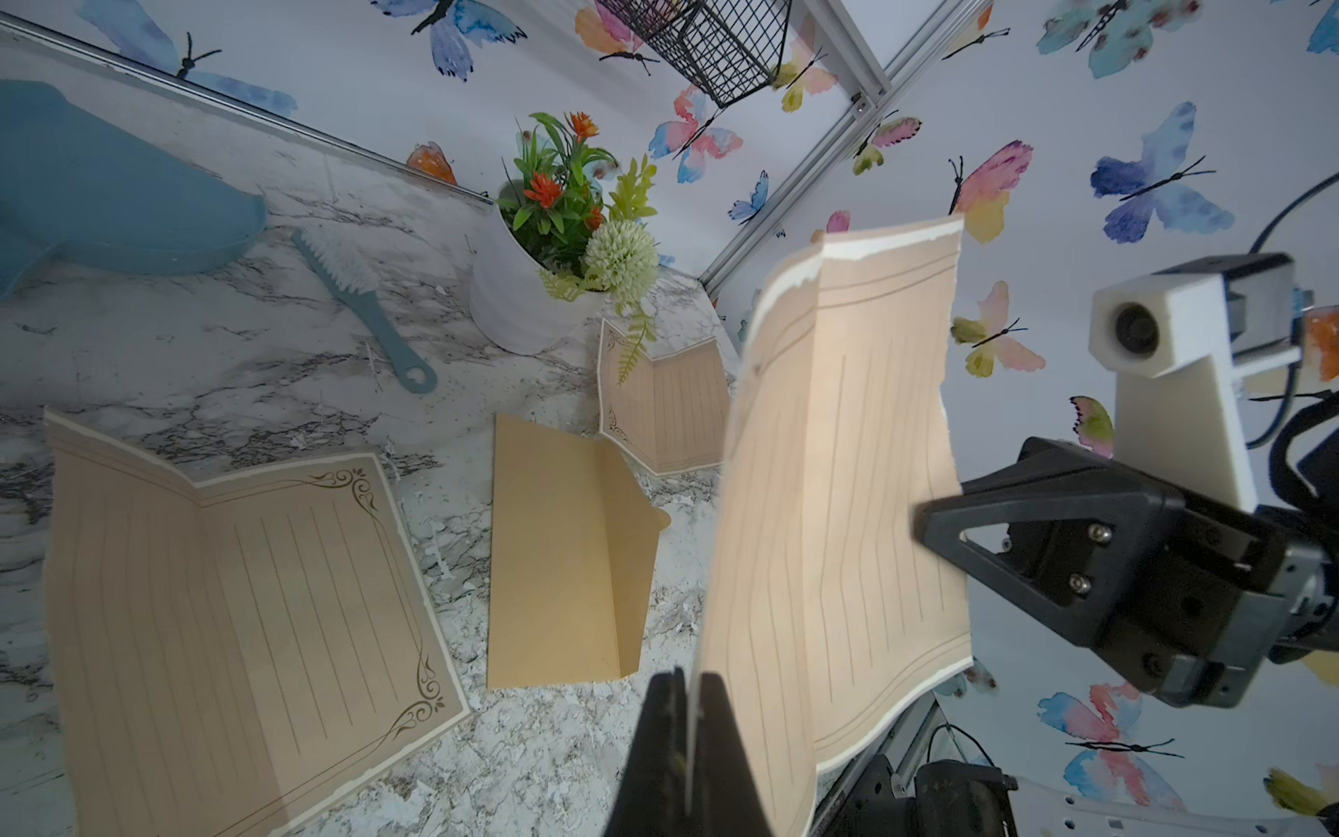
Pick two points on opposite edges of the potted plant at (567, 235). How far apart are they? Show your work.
Physical size ≈ 15.2 cm
Edge pixels: (484, 224), (656, 247)
Apparent size = sqrt((656 - 484)^2 + (247 - 224)^2) = 174 px
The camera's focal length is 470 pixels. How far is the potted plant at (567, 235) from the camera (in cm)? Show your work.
Depth = focal length * physical size / apparent size = 470 * 15.2 / 174 = 41.1 cm
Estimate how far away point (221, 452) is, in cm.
29.0
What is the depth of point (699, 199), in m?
0.771
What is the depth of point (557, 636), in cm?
37.3
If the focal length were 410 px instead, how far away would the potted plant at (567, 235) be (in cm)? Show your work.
Depth = focal length * physical size / apparent size = 410 * 15.2 / 174 = 35.8 cm
